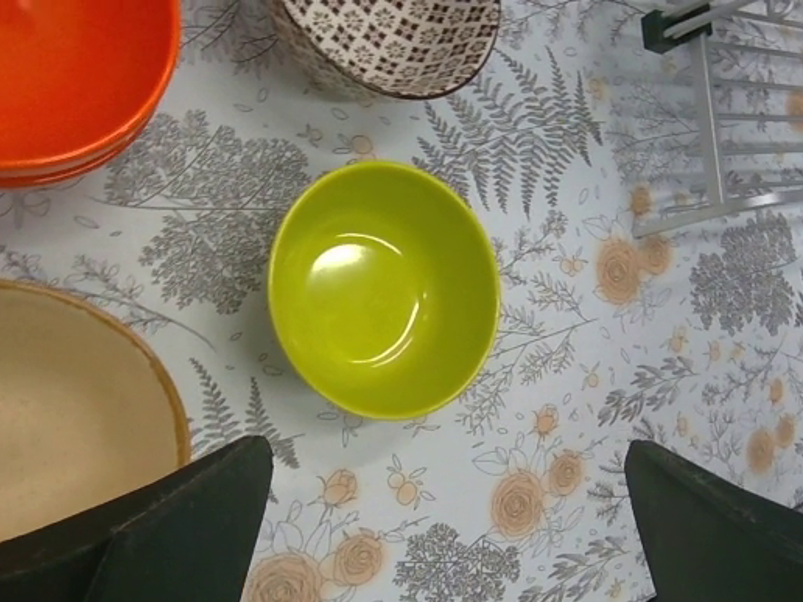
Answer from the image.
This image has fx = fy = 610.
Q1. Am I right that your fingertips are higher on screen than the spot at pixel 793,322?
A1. no

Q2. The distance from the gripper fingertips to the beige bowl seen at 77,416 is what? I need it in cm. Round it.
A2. 17 cm

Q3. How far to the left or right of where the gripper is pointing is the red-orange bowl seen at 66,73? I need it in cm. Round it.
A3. 13 cm to the left

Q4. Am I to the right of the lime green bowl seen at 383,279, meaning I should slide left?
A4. yes

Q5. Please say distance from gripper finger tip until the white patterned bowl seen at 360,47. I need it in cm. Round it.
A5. 24 cm

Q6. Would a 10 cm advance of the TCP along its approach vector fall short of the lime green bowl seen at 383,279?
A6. yes

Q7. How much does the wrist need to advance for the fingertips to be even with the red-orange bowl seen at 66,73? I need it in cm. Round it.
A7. 12 cm

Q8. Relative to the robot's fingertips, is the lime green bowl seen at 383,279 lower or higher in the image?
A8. higher

